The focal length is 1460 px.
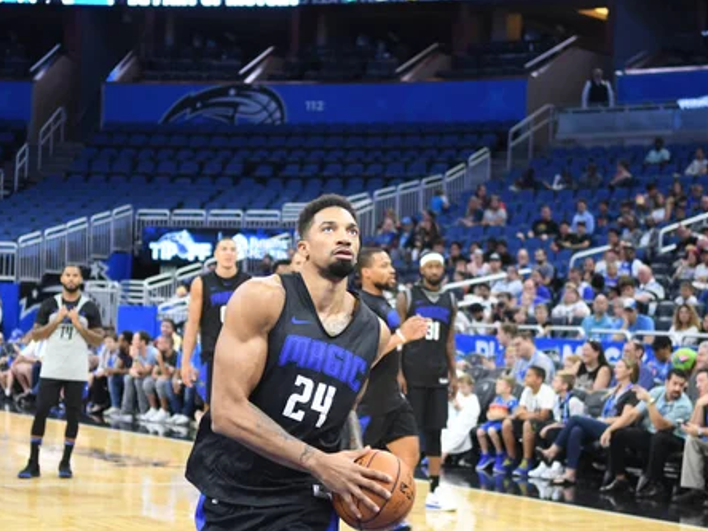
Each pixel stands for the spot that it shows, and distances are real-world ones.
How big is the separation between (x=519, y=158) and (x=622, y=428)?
1752 cm

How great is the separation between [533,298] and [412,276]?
13.1 feet

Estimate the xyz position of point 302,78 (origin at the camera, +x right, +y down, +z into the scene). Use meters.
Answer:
(-1.19, -4.30, 33.72)

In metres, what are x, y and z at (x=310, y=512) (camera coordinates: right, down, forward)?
(-0.14, 0.78, 4.62)

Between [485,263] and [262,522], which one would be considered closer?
[262,522]

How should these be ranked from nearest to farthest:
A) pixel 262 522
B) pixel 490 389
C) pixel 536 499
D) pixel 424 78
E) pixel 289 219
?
pixel 262 522, pixel 536 499, pixel 490 389, pixel 289 219, pixel 424 78

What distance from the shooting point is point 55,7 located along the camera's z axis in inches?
1431

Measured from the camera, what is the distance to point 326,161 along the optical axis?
3005cm

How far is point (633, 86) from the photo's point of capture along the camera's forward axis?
29845 mm

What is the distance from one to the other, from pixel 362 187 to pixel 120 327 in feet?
25.8

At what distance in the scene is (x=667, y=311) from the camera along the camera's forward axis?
16.6 m

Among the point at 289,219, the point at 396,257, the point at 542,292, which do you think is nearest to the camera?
the point at 542,292

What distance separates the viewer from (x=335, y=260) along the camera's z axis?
15.1 ft

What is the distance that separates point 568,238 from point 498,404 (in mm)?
7756

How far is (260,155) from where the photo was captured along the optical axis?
102ft

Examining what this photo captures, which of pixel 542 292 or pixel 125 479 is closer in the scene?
pixel 125 479

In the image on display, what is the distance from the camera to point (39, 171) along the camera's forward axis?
3300 cm

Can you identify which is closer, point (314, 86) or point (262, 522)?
point (262, 522)

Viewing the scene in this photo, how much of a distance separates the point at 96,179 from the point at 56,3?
19.7 feet

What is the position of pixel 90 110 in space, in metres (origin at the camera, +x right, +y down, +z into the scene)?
(-6.49, -3.80, 35.93)

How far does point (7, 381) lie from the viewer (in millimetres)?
21883

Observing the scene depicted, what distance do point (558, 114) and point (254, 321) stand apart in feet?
84.0

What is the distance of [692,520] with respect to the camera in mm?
10784
